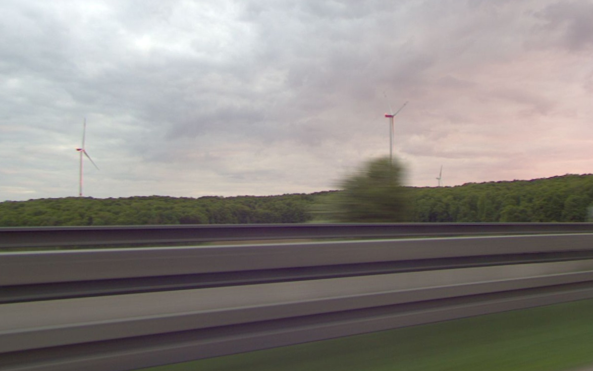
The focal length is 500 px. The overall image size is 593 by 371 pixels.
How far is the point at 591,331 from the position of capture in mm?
5617

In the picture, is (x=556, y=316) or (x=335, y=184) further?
(x=335, y=184)

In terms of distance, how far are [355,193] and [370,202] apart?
977 mm

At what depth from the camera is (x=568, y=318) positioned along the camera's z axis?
603cm

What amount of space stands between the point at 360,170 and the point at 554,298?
25124 millimetres

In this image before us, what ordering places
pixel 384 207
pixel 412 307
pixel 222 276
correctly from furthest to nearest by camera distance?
pixel 384 207
pixel 412 307
pixel 222 276

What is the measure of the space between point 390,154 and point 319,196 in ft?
15.8

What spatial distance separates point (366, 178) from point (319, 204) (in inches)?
122

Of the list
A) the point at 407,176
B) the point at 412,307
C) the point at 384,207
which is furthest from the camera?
the point at 407,176

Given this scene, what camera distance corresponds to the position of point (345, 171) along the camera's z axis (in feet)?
90.4

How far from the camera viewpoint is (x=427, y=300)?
14.7 feet

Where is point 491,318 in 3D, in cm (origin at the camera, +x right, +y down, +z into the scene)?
(216, 142, 555)

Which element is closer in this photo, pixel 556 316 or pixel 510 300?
pixel 510 300

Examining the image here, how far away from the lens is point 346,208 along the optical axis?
27.1m

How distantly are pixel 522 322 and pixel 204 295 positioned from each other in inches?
187

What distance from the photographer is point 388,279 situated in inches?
404

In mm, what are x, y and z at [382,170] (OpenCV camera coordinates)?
(4827, -764, 28064)

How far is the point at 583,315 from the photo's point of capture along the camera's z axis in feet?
20.4

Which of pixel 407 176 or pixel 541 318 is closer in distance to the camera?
pixel 541 318

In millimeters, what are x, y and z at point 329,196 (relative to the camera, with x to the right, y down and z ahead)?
(1858, 589, 28235)

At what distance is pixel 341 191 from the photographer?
2737 cm

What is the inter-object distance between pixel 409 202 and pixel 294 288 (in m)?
19.3

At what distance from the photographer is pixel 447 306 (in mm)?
4648
